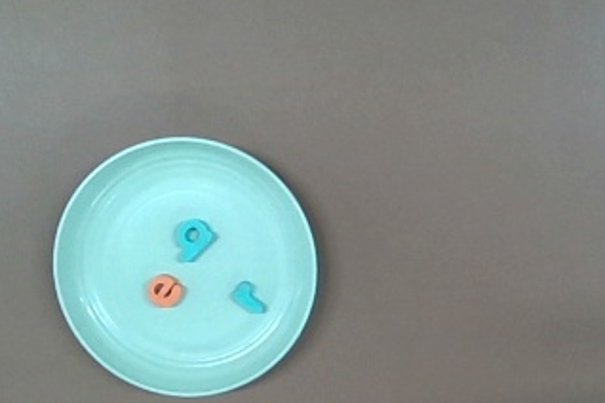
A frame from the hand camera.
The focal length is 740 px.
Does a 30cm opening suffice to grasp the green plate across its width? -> Yes.
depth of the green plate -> 57.5cm.
